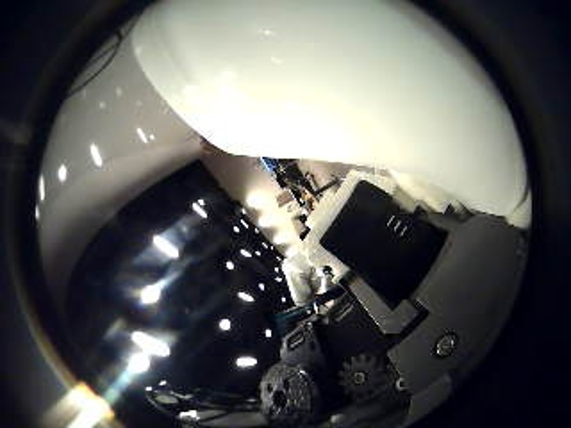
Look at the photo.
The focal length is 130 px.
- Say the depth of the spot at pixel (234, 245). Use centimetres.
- 484.0 cm
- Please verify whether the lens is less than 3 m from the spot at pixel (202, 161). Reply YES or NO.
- NO
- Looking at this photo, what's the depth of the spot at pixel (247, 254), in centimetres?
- 516.9 cm
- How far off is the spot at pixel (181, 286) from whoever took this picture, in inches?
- 92.7 in
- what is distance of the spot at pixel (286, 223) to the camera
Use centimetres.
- 685.6 cm
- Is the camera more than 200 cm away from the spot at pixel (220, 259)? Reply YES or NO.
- YES
